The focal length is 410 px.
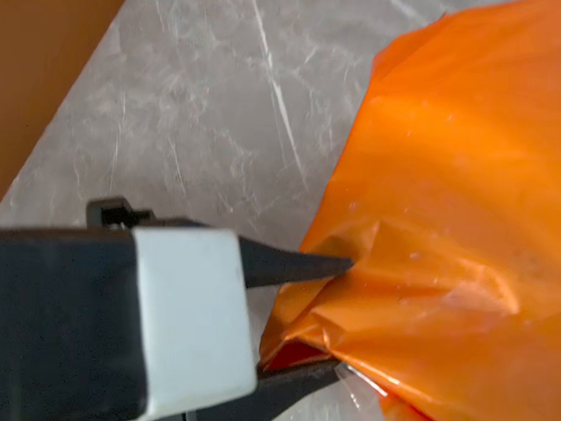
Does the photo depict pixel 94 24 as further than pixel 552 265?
Yes

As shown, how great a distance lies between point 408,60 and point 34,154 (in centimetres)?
57.4

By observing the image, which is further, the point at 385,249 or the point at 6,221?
the point at 6,221

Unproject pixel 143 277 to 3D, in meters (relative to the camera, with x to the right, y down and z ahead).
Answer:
(-0.023, 0.010, 0.066)

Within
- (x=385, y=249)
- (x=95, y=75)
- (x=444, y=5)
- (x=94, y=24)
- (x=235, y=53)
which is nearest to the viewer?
(x=385, y=249)

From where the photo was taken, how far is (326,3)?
411mm

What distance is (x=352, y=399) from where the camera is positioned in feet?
0.751

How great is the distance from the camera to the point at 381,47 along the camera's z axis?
0.349 meters

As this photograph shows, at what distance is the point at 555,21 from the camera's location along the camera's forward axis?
194 mm

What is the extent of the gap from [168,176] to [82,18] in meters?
0.424

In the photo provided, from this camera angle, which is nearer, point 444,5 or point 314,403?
point 314,403

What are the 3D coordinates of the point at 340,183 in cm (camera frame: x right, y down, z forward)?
(2.8, -1.1, 20.1)

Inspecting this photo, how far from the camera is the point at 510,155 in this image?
164mm

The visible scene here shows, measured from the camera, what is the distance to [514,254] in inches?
5.89

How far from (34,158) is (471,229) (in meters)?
0.619

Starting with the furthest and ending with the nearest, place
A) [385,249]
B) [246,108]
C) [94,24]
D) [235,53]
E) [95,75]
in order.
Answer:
[94,24], [95,75], [235,53], [246,108], [385,249]

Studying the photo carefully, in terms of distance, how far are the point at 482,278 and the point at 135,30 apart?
59.7cm

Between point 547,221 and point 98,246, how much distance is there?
0.148 m

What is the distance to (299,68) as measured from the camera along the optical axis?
1.275 ft

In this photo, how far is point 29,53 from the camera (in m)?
0.627

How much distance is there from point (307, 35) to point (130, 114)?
0.238 metres

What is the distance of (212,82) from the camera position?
448mm

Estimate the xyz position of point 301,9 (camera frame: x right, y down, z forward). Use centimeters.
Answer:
(1.9, -18.4, 42.7)
